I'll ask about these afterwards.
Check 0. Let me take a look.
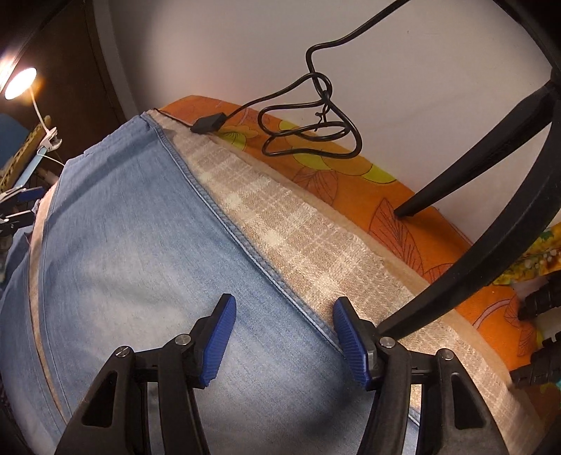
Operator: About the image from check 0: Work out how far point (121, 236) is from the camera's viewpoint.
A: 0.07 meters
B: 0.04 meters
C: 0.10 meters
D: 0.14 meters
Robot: D
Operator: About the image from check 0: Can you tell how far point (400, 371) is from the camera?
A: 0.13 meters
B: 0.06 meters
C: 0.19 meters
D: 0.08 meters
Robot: B
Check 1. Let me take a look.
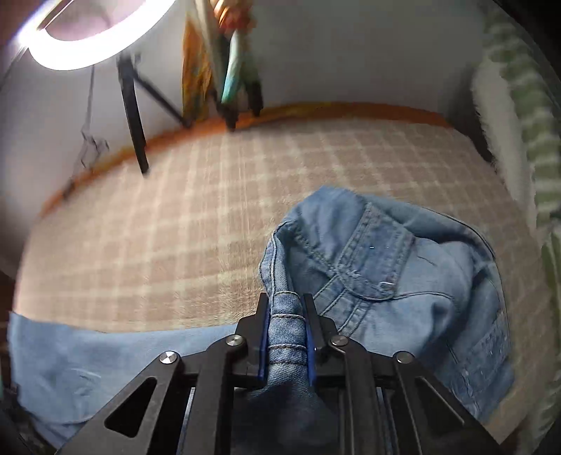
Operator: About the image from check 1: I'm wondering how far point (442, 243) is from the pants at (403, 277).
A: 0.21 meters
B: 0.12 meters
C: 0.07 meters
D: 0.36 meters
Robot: C
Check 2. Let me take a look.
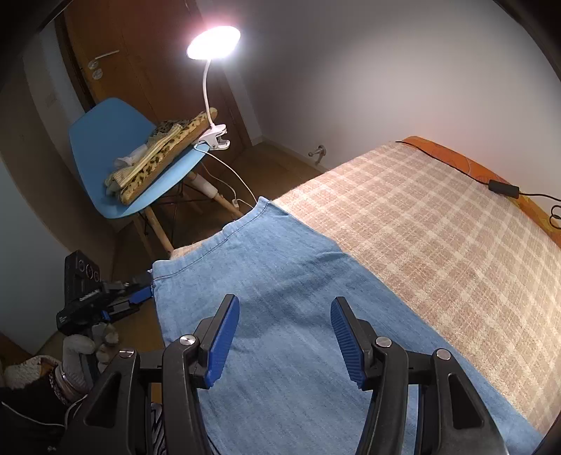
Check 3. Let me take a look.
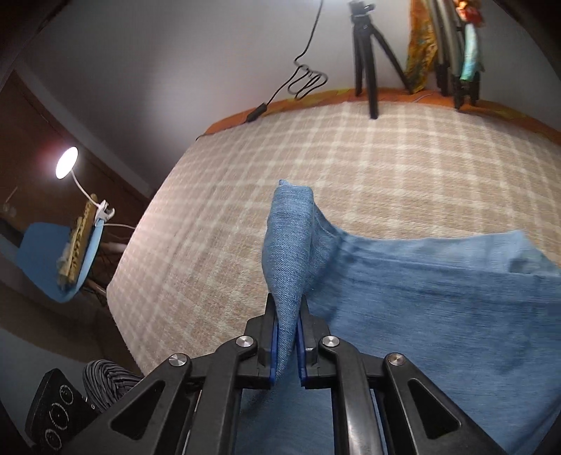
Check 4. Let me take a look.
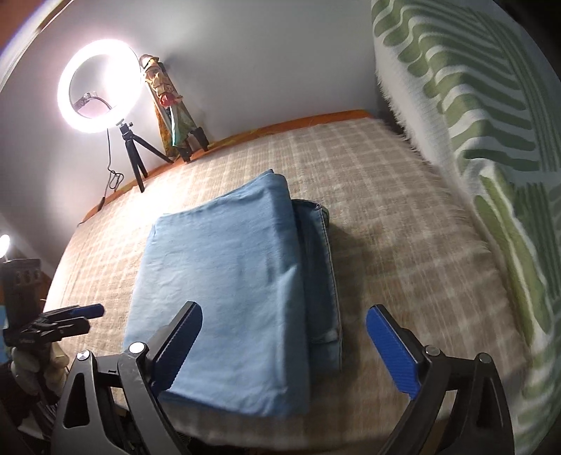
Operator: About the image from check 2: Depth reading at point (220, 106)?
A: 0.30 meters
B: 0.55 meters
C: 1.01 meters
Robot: C
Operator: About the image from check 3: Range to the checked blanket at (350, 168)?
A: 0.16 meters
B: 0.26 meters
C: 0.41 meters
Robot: B
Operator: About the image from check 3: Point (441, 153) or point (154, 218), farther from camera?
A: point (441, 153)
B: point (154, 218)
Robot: B
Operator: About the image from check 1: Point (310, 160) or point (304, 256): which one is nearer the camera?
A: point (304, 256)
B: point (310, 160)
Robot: A
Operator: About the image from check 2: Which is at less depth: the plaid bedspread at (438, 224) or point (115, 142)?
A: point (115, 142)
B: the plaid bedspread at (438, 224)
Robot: B
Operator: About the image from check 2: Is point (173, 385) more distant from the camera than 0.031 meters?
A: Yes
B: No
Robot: A
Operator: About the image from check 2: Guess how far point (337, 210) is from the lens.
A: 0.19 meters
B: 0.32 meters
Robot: B
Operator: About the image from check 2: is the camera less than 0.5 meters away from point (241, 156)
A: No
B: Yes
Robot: A
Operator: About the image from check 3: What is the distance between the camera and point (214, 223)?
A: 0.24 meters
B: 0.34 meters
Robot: B
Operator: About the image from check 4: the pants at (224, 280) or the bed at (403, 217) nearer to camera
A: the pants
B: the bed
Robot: A
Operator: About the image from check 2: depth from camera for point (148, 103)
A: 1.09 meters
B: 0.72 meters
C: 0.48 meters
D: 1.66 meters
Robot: B
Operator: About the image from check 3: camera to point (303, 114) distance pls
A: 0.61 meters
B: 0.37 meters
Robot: B
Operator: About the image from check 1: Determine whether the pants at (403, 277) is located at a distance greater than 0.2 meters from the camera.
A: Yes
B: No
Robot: B
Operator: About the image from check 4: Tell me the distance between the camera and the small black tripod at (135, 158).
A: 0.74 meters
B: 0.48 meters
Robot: B
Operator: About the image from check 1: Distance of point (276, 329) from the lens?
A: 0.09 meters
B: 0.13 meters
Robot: A
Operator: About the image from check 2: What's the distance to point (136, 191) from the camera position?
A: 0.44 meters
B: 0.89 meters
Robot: A
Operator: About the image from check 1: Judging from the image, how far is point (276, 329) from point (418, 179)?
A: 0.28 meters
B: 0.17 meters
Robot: A
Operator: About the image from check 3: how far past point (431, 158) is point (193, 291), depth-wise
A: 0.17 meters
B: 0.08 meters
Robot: B
